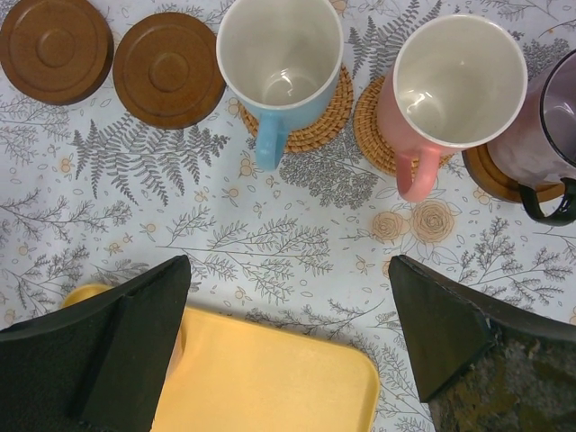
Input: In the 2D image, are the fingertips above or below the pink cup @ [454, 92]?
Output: The fingertips appear below the pink cup @ [454, 92] in the 2D image.
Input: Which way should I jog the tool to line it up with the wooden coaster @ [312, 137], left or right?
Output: Right, that's it.
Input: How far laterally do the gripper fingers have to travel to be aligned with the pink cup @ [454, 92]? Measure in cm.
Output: From here, 13.3 cm to the right.
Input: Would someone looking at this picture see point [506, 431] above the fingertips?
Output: No.
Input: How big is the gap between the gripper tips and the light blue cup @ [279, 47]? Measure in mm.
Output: I'd put it at 214 mm.
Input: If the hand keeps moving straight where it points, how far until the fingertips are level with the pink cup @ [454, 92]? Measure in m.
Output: Estimated 0.181 m.
